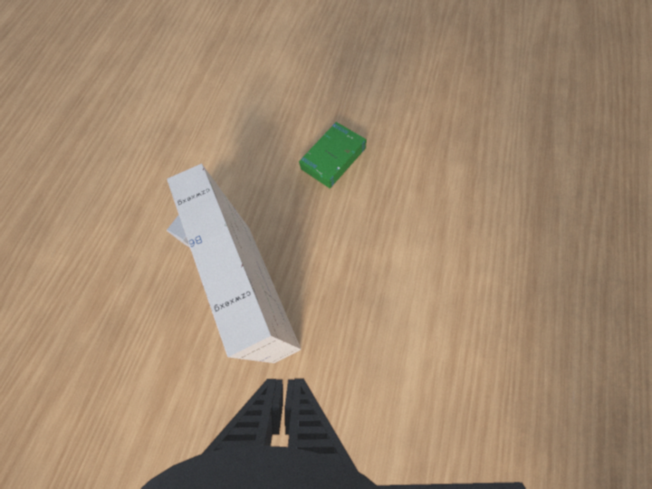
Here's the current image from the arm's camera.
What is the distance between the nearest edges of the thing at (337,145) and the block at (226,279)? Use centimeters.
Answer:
9
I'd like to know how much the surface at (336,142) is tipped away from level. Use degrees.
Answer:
0
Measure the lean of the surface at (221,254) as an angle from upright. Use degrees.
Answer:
90
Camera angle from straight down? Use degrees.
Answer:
22
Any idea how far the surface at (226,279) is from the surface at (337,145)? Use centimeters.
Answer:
22
